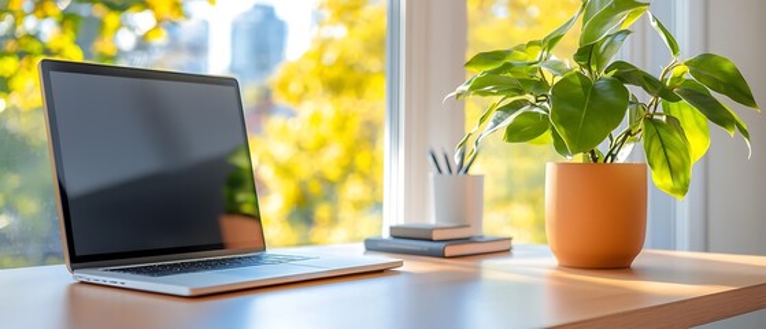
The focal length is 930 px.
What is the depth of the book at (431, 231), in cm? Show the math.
Opposite edges: (388, 231), (473, 233)
True size across the line of sight ≈ 14.8 cm
Size in the image = √((473 − 388)² + (233 − 231)²) = 85 px
Depth = focal length × true size / size in the image = 930 × 14.8 / 85 = 161.9 cm
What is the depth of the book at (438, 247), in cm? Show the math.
Opposite edges: (364, 247), (511, 246)
True size across the line of sight ≈ 25.6 cm
Size in the image = √((511 − 364)² + (247 − 246)²) = 147 px
Depth = focal length × true size / size in the image = 930 × 25.6 / 147 = 162.0 cm
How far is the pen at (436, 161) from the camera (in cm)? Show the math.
Opposite edges: (430, 149), (440, 174)
True size across the line of sight ≈ 5.1 cm
Size in the image = √((440 − 430)² + (174 − 149)²) = 27 px
Depth = focal length × true size / size in the image = 930 × 5.1 / 27 = 175.7 cm
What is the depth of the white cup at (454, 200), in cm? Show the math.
Opposite edges: (473, 174), (473, 235)
True size across the line of sight ≈ 11.5 cm
Size in the image = 235 − 174 = 61 px
Depth = focal length × true size / size in the image = 930 × 11.5 / 61 = 175.3 cm
